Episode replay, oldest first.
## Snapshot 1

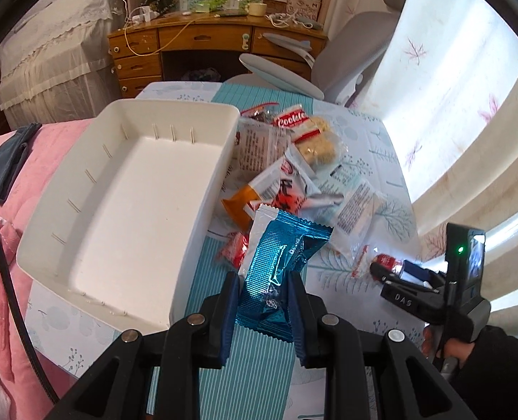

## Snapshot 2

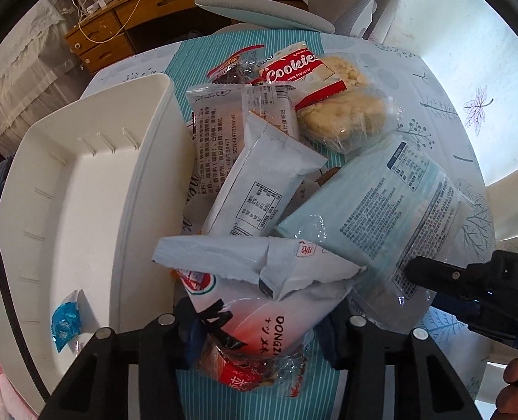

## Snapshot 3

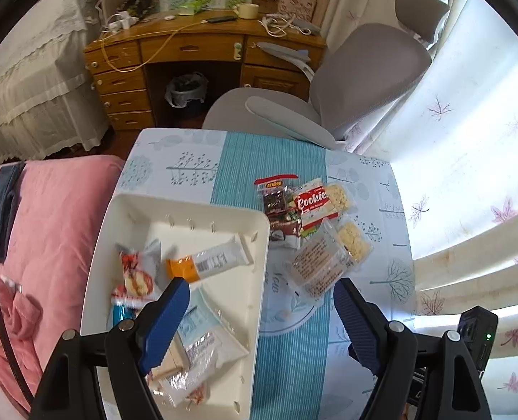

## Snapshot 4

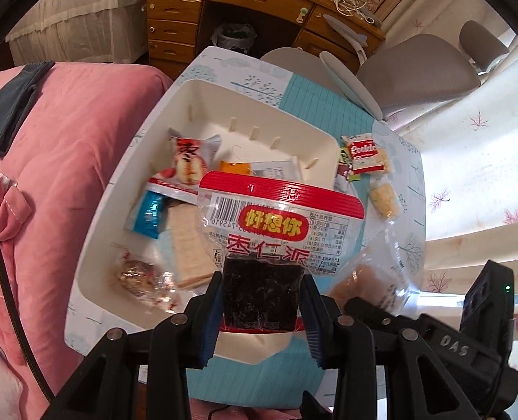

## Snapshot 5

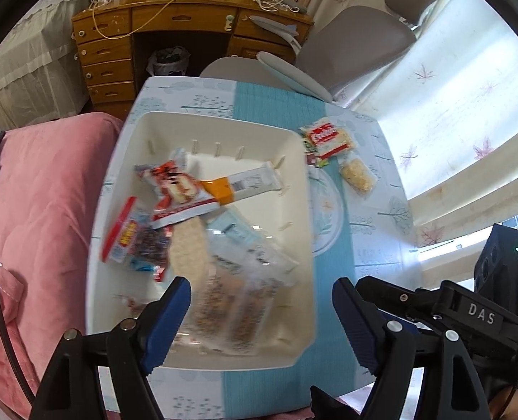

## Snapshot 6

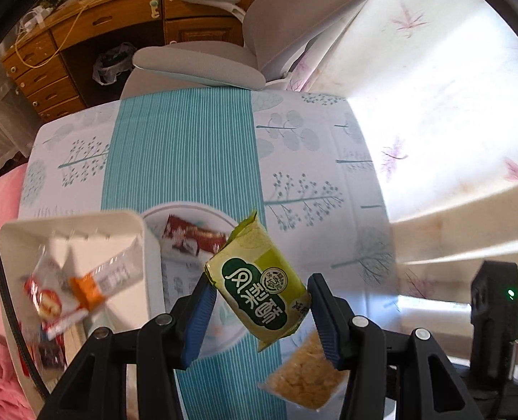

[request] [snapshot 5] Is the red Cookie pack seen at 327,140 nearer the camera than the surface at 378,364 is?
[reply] no
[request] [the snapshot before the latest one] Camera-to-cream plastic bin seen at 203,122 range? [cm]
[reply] 30.2 cm
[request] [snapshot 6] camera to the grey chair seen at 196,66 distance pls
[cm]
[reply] 29.3 cm
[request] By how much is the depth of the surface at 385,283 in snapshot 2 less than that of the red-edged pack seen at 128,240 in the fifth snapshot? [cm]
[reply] 10.7 cm
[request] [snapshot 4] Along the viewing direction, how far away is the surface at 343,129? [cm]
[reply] 44.5 cm
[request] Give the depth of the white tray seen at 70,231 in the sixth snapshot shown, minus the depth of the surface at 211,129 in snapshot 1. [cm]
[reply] -14.1 cm
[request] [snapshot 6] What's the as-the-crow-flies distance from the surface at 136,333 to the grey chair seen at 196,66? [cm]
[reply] 36.5 cm
